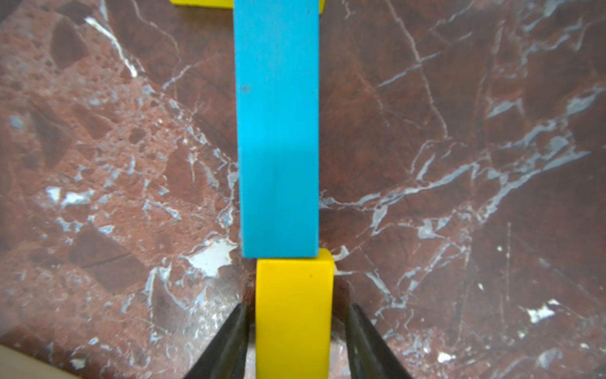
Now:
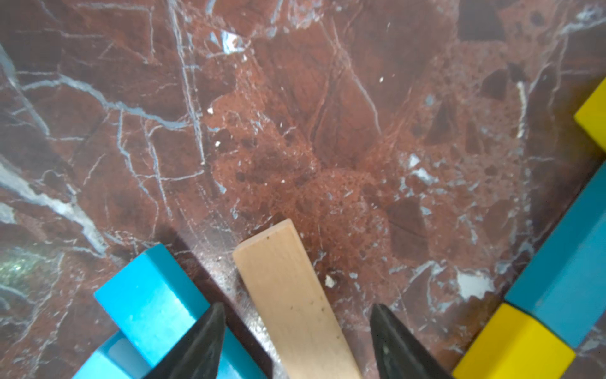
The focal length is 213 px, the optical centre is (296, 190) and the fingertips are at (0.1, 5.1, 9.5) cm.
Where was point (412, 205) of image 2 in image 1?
[90, 235]
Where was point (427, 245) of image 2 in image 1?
[136, 259]
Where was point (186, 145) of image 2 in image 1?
out of view
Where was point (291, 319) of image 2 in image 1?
out of view
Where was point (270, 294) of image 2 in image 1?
out of view
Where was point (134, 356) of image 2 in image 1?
out of view
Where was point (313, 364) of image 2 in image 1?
out of view
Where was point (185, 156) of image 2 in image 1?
out of view
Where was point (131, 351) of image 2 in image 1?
out of view
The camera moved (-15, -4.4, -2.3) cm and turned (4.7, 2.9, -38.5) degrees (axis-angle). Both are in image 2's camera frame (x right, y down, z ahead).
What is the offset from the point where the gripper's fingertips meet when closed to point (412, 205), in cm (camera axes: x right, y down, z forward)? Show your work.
Same point in image 1: (90, 235)
Lens distortion: small
With the camera's turn undone = (90, 235) rotated by (-4.7, -2.9, 38.5) degrees = (82, 106)
Disparity in x = 82 - 412 = -330 px
Pixels from centre = 82 - 296 = -214 px
Depth = (focal length * move right - pixels from centre * move ahead) / disparity = (213 * (-15) - (-214) * (-2.3)) / (-330) = (-3195 - 492.2) / (-330) = -3687.2 / (-330) = 11.2 cm
Right of the camera = (x - centre x) * depth / focal length = (412 - 296) * 11.2 / 213 = 6.1 cm
Down from the camera = (y - centre y) * depth / focal length = (205 - 190) * 11.2 / 213 = 0.8 cm
Offset = (right, down, depth) - fingertips = (6.1, 0.8, 11.2) - (0.1, 5.1, 9.5) = (6.0, -4.3, 1.7) cm
Between the fingers? no
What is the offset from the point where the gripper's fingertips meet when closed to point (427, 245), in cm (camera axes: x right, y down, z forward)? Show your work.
Same point in image 1: (136, 259)
Lens distortion: small
With the camera's turn undone = (136, 259) rotated by (-4.7, -2.9, 38.5) degrees = (103, 155)
Disparity in x = 103 - 427 = -324 px
Pixels from centre = 103 - 296 = -193 px
Depth = (focal length * move right - pixels from centre * move ahead) / disparity = (213 * (-15) - (-193) * (-2.3)) / (-324) = (-3195 - 443.9) / (-324) = -3638.9 / (-324) = 11.2 cm
Right of the camera: about 6.9 cm
Down from the camera: about 2.7 cm
Offset = (right, down, depth) - fingertips = (6.9, 2.7, 11.2) - (0.1, 5.1, 9.5) = (6.8, -2.4, 1.7) cm
Between the fingers? no
